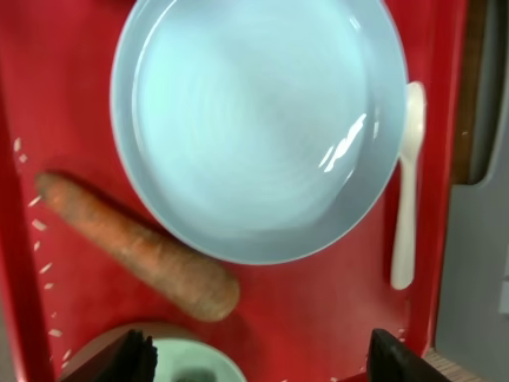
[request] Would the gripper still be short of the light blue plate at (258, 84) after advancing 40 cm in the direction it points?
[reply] No
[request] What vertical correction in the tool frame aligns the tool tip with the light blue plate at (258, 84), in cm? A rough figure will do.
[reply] 4 cm up
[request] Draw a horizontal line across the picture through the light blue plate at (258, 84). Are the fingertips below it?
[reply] Yes
